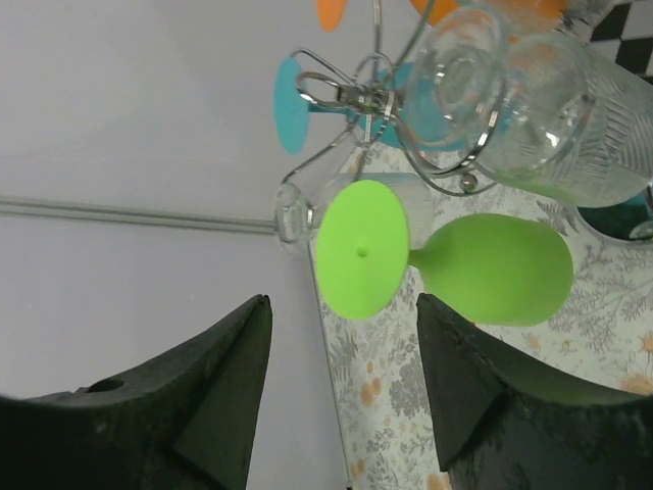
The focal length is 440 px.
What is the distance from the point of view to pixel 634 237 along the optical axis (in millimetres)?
407

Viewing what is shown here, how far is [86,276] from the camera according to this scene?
94.4cm

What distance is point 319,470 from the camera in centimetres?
95.2

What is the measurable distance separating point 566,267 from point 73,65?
0.737m

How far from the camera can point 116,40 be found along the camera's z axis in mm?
664

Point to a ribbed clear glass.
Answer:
(572, 112)

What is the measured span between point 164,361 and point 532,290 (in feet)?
0.810

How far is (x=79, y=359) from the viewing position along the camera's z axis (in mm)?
865

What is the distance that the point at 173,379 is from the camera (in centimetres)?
7.9

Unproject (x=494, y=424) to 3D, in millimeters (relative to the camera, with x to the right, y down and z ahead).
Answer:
(28, 30, 72)

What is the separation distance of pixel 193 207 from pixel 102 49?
44.1 centimetres

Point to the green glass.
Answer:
(492, 267)

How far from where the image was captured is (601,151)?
174 mm

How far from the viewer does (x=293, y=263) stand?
1.175 m

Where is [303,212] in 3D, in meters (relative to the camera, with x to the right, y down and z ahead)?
(-0.016, -0.023, 0.319)

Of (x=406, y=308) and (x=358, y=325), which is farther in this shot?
(x=358, y=325)

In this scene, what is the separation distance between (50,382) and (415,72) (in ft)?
2.966

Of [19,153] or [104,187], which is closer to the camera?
[19,153]

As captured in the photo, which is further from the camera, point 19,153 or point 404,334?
point 19,153
